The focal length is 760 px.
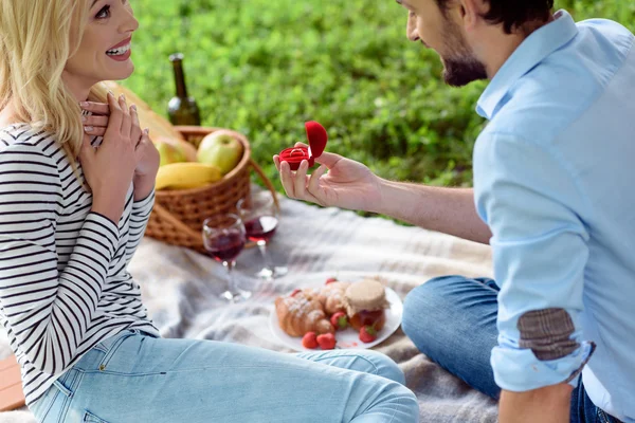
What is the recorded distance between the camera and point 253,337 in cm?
269

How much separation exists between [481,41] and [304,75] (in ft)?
11.3

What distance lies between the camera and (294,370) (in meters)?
1.83

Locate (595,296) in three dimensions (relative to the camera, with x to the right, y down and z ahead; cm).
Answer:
(53, 16, 143)

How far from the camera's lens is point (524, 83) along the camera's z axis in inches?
54.4

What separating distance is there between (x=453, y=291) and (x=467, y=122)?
6.26ft

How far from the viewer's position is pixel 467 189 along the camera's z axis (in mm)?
2186

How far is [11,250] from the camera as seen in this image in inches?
63.9

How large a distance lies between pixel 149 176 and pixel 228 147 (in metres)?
1.23

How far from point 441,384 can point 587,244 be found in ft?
3.57

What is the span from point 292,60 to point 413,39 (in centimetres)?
350

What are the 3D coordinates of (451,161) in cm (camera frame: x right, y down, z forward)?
(67, -25, 381)

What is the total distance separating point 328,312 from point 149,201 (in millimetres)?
848

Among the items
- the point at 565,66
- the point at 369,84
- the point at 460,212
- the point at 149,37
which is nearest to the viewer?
the point at 565,66

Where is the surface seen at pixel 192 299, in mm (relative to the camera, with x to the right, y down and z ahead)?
(-490, 345, 2963)

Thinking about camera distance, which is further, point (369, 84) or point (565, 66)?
point (369, 84)

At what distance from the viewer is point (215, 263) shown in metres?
3.15

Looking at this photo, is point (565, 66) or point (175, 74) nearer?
point (565, 66)

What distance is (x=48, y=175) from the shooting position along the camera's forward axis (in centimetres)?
169

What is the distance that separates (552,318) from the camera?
51.2 inches

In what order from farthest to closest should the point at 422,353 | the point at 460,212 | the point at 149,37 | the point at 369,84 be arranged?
the point at 149,37, the point at 369,84, the point at 422,353, the point at 460,212

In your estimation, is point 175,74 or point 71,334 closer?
point 71,334

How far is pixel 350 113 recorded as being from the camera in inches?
171
